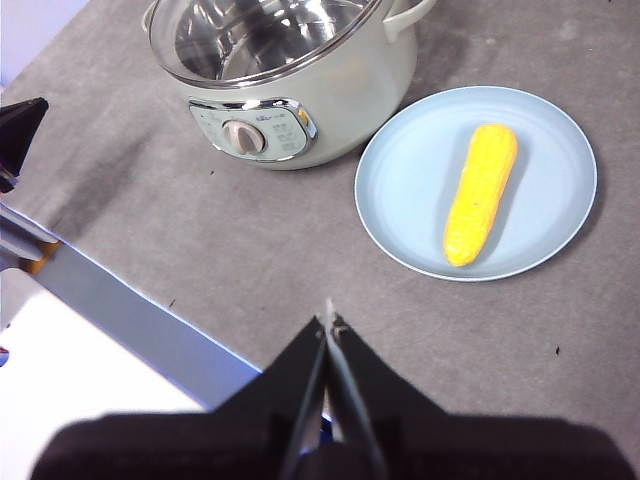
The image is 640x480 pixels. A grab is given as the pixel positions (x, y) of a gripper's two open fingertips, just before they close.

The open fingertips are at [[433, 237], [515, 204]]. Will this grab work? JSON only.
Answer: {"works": true}

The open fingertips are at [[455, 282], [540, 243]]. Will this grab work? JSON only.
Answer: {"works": false, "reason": "slips"}

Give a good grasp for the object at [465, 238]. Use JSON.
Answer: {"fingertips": [[447, 197], [512, 211]]}

